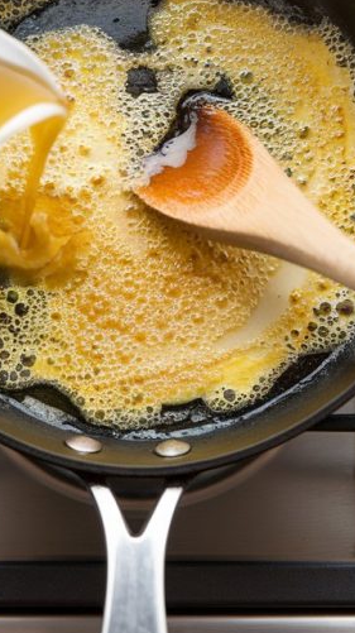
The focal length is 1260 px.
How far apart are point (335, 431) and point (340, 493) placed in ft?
0.23

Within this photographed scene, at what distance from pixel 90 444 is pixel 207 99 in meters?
0.21

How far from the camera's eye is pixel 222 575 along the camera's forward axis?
72 cm

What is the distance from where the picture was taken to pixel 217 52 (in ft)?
2.45

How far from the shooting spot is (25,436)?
65 centimetres

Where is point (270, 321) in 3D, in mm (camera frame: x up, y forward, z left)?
(-3, 735, -54)

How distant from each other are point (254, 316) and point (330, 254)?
0.11m

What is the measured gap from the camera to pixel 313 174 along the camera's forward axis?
29.3 inches

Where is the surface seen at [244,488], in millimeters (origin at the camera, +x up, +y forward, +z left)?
(-101, 763, -39)

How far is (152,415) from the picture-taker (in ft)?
2.39

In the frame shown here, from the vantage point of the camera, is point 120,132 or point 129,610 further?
point 120,132

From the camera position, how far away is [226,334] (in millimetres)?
731

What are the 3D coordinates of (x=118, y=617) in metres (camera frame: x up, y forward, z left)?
(-0.14, 0.59, 0.03)

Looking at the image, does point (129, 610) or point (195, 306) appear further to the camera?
point (195, 306)

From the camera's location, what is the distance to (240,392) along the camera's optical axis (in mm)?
730

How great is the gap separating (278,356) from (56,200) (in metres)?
0.16

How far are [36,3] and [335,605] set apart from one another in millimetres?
388

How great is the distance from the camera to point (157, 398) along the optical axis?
73 cm

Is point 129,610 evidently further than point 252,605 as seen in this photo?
No

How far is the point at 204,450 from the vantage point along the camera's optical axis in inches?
26.3
